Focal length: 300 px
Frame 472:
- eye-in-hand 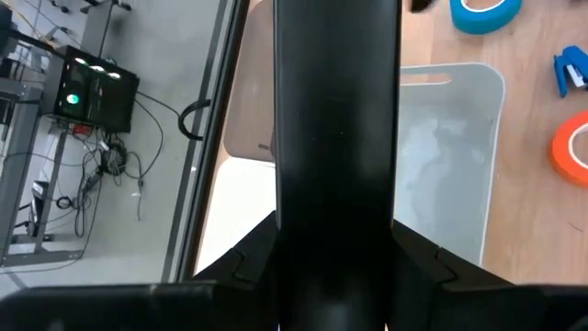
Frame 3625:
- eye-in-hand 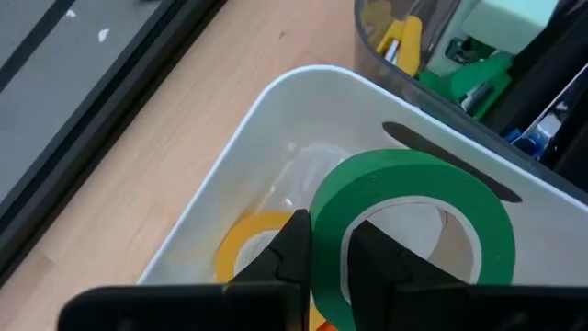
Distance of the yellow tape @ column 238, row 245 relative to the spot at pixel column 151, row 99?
Approximately 0.4 ft.
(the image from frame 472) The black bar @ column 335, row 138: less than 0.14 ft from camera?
No.
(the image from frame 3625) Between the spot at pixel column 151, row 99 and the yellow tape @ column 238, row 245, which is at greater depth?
The spot at pixel column 151, row 99.
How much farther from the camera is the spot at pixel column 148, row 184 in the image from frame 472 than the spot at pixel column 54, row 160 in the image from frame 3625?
5.4 ft.
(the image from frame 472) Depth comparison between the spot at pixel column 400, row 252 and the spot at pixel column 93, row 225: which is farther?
The spot at pixel column 93, row 225.
